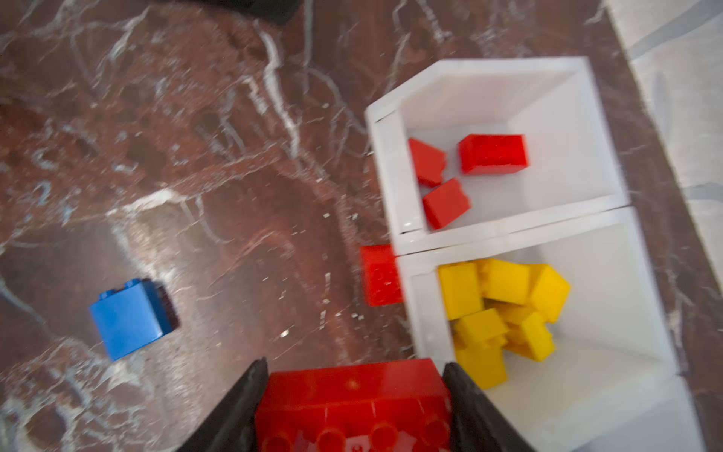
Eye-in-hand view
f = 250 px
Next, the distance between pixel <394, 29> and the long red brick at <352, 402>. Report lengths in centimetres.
About 31.8 centimetres apart.
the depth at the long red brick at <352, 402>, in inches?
I'd say 2.9 inches.
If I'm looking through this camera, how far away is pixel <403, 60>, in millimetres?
It's about 268 millimetres away.
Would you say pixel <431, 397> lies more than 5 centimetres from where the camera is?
Yes
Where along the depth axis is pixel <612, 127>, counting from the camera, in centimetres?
32.6 centimetres, roughly.
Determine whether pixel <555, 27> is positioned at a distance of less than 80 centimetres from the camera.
Yes
